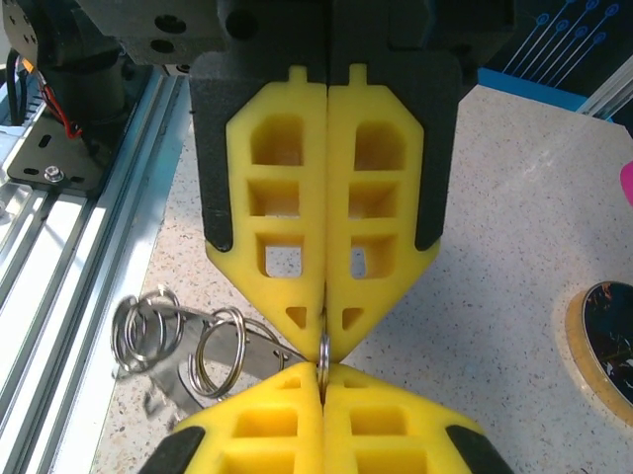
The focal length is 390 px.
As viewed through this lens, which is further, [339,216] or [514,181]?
[514,181]

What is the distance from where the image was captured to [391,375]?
317mm

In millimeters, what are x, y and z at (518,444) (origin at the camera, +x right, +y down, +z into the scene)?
(165, 168, 315)

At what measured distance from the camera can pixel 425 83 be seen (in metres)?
0.078

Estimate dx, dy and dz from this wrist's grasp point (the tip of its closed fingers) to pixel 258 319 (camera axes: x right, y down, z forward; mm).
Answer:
(-49, 29, 218)

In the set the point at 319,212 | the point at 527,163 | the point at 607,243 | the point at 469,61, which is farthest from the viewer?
the point at 527,163

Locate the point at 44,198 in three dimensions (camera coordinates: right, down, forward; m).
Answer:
(-0.225, -0.035, 0.315)

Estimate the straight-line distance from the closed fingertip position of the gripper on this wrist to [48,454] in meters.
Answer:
0.236

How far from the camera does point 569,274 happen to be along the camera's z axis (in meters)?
0.440

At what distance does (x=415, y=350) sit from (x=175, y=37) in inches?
12.16

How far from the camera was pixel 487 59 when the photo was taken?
10.6cm

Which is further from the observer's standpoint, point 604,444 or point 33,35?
point 604,444

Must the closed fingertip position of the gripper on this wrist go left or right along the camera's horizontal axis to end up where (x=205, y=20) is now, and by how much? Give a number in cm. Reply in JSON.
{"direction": "left", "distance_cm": 2.6}

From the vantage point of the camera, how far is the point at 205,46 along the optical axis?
0.304ft

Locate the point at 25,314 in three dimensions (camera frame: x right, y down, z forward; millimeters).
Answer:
(-204, 51, 267)

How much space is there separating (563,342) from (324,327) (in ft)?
1.282

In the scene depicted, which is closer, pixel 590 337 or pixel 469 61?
pixel 469 61

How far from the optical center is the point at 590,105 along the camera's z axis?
2.339 ft

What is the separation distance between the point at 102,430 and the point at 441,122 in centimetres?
27.5

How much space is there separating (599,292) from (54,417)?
0.497 metres

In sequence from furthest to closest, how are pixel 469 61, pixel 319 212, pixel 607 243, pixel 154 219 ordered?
1. pixel 607 243
2. pixel 154 219
3. pixel 469 61
4. pixel 319 212

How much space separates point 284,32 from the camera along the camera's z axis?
0.250ft

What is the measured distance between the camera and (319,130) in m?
0.079

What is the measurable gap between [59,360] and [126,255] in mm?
90

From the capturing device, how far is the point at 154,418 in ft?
0.838

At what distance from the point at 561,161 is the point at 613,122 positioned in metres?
0.264

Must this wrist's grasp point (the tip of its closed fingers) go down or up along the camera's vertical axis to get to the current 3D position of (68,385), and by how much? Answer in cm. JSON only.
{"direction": "down", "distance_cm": 6.2}
